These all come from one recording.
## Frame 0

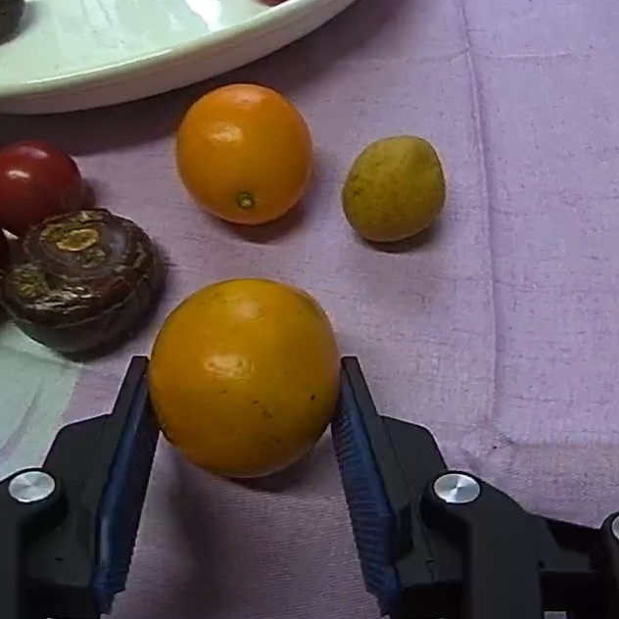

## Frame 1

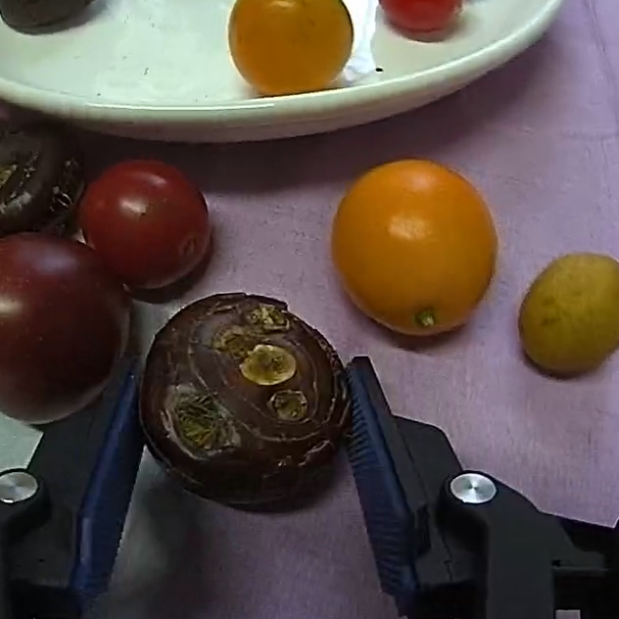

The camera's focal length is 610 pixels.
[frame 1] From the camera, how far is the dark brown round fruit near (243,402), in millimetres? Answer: around 103 mm
